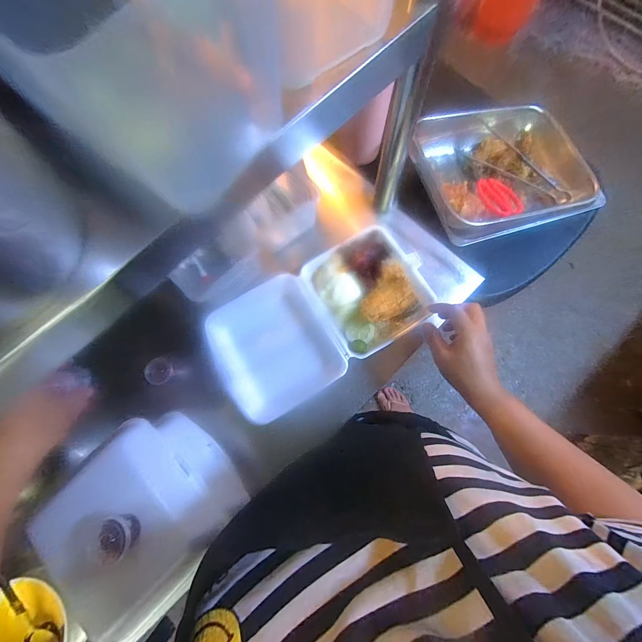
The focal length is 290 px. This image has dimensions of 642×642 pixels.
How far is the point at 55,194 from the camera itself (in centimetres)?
19.8

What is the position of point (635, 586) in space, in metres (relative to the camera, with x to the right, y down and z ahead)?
(0.168, 0.142, 0.157)

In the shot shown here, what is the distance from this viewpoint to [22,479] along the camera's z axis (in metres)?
0.271

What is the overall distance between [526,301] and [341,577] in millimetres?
1385

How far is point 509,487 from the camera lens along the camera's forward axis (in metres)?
0.228

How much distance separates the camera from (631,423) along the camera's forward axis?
1.135 meters

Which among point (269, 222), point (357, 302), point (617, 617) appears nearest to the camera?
point (617, 617)

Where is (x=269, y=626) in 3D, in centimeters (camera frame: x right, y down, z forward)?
(-3.3, 19.7, 18.9)

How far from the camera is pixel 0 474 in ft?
0.836

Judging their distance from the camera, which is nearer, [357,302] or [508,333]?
[357,302]

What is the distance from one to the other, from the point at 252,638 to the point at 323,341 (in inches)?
12.91

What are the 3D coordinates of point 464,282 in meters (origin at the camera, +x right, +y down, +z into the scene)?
(0.247, -0.066, 0.505)

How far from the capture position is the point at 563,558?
172mm

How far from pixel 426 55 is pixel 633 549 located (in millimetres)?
443

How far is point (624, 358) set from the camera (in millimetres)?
1216

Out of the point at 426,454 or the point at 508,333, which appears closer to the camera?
the point at 426,454

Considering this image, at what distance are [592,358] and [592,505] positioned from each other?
1.291 meters

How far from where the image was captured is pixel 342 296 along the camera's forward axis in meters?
0.459

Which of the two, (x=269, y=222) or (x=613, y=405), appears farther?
(x=613, y=405)

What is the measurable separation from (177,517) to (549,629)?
1.043ft

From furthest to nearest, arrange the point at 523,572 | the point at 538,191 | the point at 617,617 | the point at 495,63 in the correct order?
the point at 495,63
the point at 538,191
the point at 523,572
the point at 617,617

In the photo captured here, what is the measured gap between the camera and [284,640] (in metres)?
0.183

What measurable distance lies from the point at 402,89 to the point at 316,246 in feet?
0.860
